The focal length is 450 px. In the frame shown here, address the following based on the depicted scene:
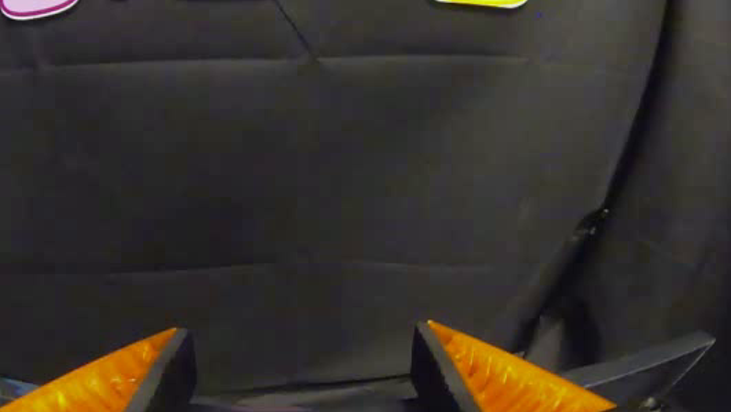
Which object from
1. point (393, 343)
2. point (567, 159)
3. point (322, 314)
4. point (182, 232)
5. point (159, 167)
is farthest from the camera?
point (393, 343)

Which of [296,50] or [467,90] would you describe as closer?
[296,50]

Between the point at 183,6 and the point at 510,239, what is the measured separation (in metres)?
0.633

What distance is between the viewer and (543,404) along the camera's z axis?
0.099 meters

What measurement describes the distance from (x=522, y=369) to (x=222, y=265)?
586 millimetres

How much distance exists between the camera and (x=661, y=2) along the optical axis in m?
0.523

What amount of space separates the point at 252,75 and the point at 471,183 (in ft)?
1.179

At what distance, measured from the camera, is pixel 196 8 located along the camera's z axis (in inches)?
17.04

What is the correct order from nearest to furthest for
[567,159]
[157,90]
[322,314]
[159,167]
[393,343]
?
[157,90] < [159,167] < [567,159] < [322,314] < [393,343]

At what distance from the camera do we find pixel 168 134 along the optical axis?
514mm

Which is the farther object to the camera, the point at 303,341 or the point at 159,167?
the point at 303,341

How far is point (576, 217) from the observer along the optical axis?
75.3cm

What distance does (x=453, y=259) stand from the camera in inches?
29.04

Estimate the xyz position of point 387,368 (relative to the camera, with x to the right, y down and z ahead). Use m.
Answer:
(0.054, 0.390, 0.890)

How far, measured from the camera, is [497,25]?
518mm

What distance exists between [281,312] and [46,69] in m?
0.549

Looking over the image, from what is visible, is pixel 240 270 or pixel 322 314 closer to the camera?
pixel 240 270

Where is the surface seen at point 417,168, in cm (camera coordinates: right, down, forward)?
(7.3, -5.8, 62.2)

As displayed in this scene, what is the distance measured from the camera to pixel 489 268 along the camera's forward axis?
77.1cm

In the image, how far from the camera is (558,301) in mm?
882

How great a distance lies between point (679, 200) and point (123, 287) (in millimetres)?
889

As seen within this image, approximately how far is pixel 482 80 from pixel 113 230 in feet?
1.851

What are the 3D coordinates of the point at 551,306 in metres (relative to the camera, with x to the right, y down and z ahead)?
(0.401, 0.252, 0.892)
